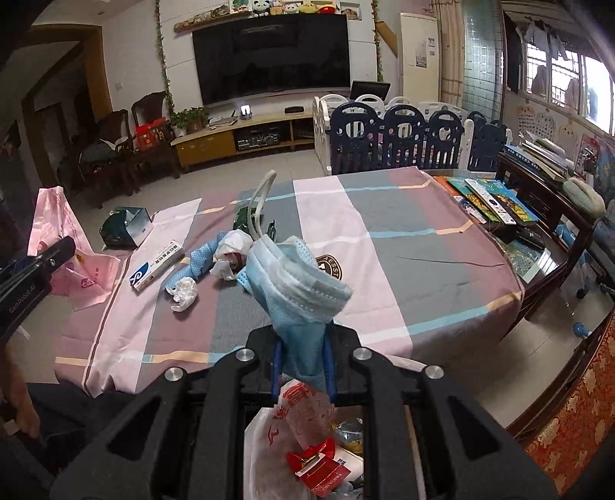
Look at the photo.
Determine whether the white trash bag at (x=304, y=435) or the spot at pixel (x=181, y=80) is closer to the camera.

The white trash bag at (x=304, y=435) is nearer the lens.

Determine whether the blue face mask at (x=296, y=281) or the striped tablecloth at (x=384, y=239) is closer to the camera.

The blue face mask is nearer the lens.

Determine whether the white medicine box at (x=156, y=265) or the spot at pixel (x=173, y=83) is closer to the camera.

The white medicine box at (x=156, y=265) is nearer the lens.

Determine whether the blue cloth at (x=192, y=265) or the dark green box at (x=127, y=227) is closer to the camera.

The blue cloth is nearer the lens.

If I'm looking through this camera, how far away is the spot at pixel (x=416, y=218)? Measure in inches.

Roughly 19.2 in.

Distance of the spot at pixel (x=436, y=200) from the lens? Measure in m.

It's 0.539 m away.

